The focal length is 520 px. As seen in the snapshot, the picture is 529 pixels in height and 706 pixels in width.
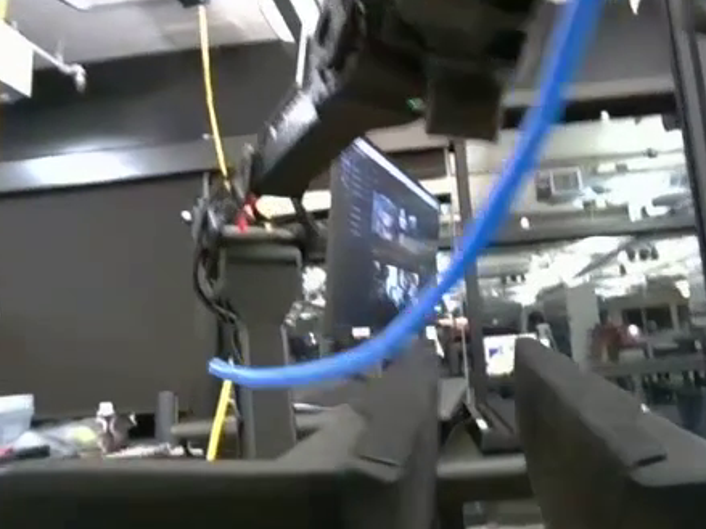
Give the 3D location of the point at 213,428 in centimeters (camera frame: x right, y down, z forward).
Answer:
(-21.4, 25.6, 83.6)

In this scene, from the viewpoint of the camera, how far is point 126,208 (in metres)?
2.898

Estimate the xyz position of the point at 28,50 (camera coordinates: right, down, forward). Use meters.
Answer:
(-1.631, -1.085, 2.856)

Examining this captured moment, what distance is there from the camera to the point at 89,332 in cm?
278.7

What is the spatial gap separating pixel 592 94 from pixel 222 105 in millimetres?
2086

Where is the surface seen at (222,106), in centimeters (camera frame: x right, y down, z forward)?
(-70.0, -86.4, 296.8)

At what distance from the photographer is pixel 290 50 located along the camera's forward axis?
9.728ft

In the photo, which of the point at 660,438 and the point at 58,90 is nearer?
the point at 660,438

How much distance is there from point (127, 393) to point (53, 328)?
0.536 meters

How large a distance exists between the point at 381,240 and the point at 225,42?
2450 mm

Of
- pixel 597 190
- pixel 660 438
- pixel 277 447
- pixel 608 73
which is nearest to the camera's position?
pixel 660 438

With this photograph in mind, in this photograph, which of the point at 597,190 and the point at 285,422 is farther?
the point at 597,190

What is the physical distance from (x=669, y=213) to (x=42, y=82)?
3.785m

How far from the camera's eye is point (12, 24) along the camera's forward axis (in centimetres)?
291.2

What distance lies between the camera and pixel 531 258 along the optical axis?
3.151 m

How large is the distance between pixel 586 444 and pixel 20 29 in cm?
359.5

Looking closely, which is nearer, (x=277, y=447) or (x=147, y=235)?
(x=277, y=447)

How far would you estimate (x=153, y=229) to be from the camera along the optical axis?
284.8cm

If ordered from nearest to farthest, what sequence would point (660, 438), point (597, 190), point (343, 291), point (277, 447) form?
point (660, 438) → point (277, 447) → point (343, 291) → point (597, 190)

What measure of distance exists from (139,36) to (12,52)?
58.7cm

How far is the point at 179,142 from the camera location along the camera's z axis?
2948 mm

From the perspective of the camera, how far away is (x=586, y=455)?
0.198 ft

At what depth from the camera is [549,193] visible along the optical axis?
318.3 centimetres
